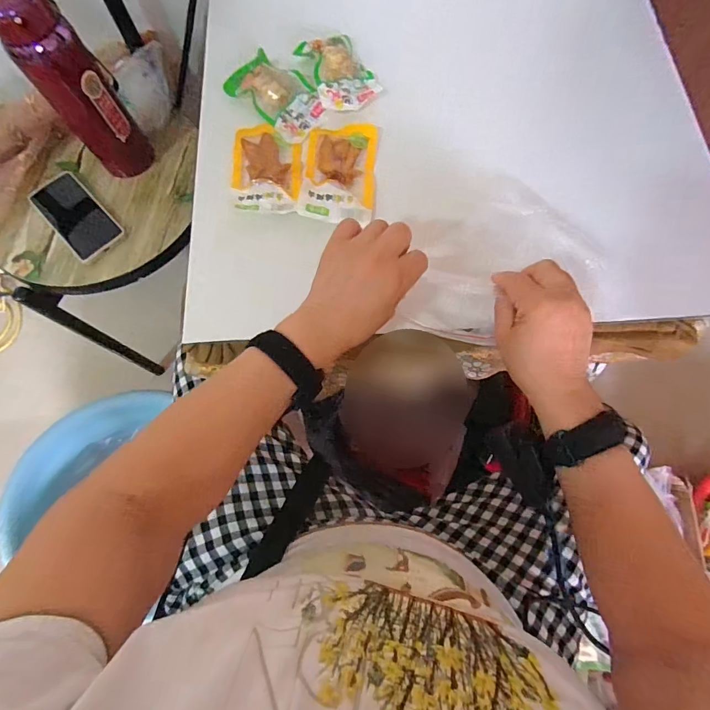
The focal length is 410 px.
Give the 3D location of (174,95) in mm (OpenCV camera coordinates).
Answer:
(-307, -441, 689)

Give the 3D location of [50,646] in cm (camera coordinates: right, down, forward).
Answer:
(-12.8, 12.3, 17.1)

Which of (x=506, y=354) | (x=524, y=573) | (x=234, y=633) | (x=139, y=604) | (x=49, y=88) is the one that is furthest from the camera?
(x=49, y=88)

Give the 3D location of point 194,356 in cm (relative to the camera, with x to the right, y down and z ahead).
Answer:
(-17.3, 0.2, 43.7)

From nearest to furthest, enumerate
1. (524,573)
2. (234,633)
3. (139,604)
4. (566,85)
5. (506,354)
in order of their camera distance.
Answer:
(234,633), (139,604), (506,354), (524,573), (566,85)

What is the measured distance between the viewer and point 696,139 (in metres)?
0.472

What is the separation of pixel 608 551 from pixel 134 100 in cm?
82.2

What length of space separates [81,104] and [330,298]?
1.570ft

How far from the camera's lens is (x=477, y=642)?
23.1 cm

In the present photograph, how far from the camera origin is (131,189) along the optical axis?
62.1 cm

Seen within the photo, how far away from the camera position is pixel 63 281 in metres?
0.582

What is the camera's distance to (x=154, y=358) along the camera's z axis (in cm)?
79.1

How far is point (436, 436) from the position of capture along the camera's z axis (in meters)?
0.686

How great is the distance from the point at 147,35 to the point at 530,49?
0.579 m

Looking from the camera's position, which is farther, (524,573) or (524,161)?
(524,161)

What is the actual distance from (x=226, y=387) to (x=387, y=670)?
0.638ft

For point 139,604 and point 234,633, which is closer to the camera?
point 234,633

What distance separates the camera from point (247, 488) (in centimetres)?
44.8

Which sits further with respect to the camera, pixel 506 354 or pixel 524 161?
pixel 524 161

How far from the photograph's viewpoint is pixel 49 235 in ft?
1.924

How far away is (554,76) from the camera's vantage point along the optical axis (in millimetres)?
578

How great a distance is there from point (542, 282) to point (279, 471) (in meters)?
0.337

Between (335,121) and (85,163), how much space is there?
0.438 m
